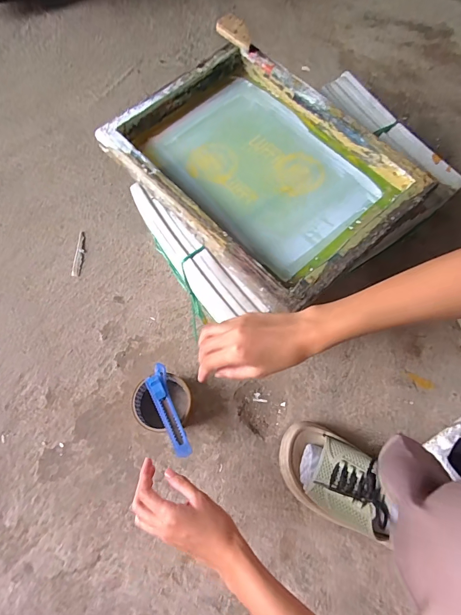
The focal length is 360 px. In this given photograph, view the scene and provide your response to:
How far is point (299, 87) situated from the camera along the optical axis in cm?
56.1

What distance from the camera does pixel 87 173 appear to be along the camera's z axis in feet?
2.27

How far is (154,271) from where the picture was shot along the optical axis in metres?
0.63

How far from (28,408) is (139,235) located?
338 millimetres

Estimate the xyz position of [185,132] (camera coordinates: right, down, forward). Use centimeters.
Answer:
(-7.0, -27.3, 56.4)

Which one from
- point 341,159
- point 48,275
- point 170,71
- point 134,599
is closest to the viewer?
point 134,599

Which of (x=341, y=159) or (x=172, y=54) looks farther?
(x=172, y=54)

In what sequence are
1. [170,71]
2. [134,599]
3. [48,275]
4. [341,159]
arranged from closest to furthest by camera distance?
[134,599], [341,159], [48,275], [170,71]

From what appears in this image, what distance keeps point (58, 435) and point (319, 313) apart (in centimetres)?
42.4

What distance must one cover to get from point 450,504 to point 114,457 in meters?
0.45

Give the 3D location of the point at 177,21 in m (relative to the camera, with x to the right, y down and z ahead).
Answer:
(-0.125, -0.674, 0.859)

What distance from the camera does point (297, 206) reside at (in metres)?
0.53

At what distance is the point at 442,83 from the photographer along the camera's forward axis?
870mm

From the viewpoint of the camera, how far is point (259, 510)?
1.653 ft

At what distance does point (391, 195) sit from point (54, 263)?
1.835 ft

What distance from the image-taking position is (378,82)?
85.5 cm

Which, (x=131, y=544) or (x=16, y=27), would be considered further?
(x=16, y=27)

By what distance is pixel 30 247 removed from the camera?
63.0 cm

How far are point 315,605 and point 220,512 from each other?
232 millimetres

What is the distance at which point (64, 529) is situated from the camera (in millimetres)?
485

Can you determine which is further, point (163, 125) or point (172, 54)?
point (172, 54)

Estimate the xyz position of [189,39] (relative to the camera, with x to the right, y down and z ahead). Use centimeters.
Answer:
(-9.6, -62.0, 84.5)

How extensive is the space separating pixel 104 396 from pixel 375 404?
0.43 meters
